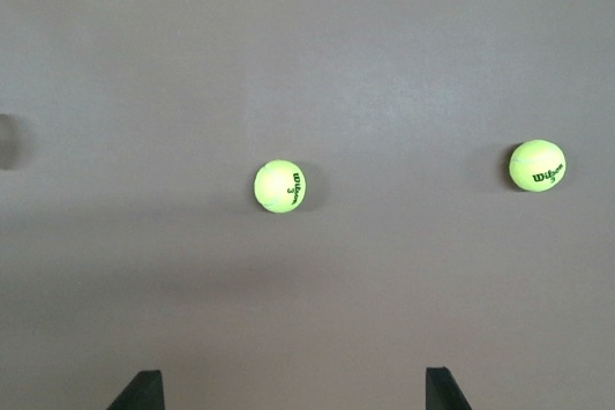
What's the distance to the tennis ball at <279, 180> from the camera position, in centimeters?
55.8
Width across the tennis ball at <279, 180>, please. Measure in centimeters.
6.4
